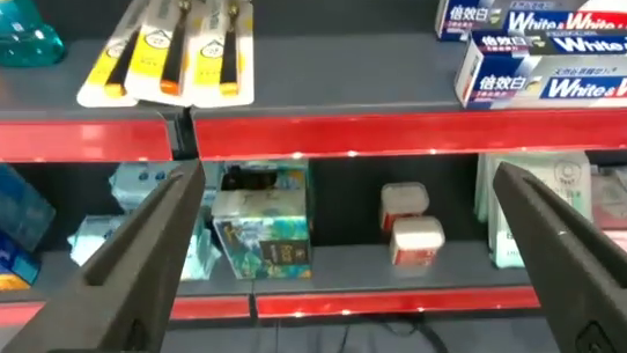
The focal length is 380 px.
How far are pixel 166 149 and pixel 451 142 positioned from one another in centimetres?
27.3

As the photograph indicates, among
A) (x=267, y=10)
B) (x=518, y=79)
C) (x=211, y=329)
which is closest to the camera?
(x=518, y=79)

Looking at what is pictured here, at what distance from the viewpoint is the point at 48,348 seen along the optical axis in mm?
66

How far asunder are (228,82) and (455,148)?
22.8 centimetres

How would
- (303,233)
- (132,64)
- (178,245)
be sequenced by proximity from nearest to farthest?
1. (178,245)
2. (132,64)
3. (303,233)

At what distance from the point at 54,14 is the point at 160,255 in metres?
0.534

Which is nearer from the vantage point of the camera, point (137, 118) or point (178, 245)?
point (178, 245)

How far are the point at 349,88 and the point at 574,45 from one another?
19.7 centimetres

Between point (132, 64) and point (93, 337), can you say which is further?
point (132, 64)

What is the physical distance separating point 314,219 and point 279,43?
0.397 m

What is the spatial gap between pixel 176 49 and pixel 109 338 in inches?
14.81

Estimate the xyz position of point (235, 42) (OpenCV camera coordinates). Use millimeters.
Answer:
(-83, -145, 417)

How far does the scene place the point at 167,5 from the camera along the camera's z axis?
0.455 m

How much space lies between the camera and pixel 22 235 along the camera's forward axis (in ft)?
2.234

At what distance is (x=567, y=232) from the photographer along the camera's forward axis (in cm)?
9.3

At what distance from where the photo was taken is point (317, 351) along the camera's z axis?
3.035ft

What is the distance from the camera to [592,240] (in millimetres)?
88

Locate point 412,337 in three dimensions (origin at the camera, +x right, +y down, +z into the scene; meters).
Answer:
(0.258, 0.415, 0.946)

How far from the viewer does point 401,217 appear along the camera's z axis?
2.249ft

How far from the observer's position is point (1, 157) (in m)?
0.366

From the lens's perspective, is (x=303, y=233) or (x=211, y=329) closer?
(x=303, y=233)

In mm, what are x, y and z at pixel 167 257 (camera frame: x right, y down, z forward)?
(-38, 22, 100)

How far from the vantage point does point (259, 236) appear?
558mm
